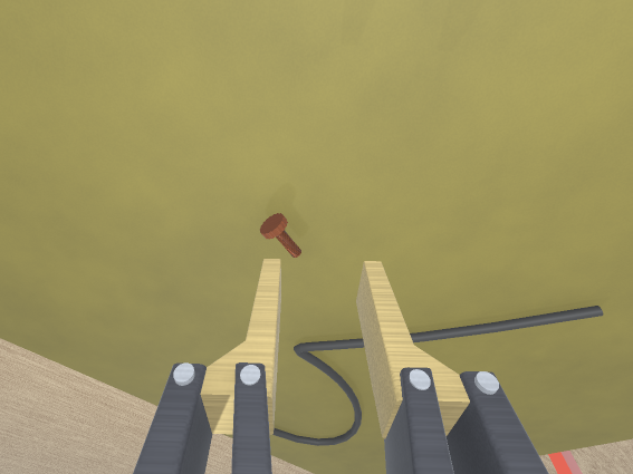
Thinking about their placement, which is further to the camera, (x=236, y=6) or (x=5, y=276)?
(x=5, y=276)

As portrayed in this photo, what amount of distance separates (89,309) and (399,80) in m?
0.237

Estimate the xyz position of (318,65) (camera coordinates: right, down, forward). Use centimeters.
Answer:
(0.0, -6.6, 11.9)

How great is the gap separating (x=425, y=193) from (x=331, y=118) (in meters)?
0.059

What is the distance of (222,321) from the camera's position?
22.3cm

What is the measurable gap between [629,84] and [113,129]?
206mm

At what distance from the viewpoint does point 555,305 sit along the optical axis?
0.213 meters

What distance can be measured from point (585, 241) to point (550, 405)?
0.193m

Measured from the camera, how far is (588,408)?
303 mm

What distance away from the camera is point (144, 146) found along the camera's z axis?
138 millimetres

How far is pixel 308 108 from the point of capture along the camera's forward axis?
130 millimetres

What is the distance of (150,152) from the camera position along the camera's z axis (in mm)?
140

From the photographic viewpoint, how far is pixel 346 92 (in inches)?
4.97

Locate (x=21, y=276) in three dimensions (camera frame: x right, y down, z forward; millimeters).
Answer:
(-189, 24, 191)

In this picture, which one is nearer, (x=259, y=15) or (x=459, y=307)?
(x=259, y=15)

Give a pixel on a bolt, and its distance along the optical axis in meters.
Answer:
(277, 230), 0.154 meters

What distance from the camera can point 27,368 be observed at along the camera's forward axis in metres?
1.623
